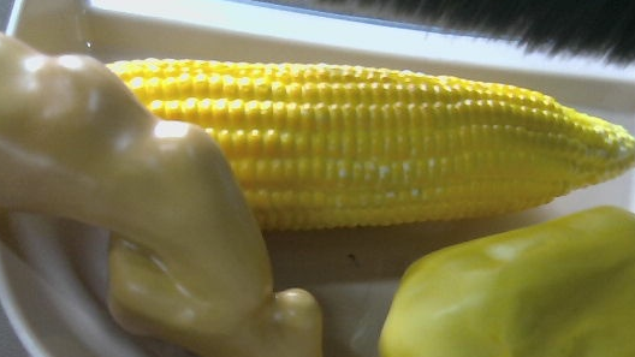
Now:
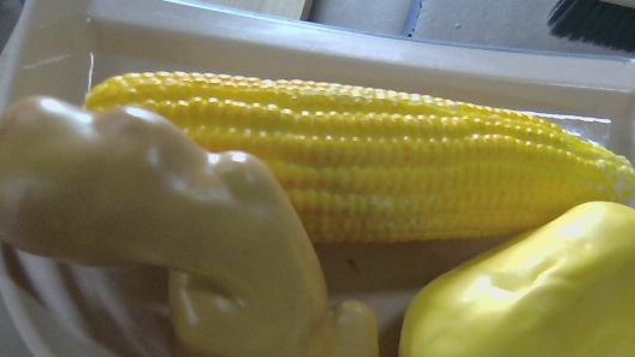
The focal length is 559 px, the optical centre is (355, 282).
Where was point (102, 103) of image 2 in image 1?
out of view
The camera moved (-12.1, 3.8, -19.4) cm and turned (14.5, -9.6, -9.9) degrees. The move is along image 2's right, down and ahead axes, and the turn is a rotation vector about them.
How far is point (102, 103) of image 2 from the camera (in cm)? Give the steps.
In image 1: out of view, so can't triangulate
Depth ≈ 15.2 cm
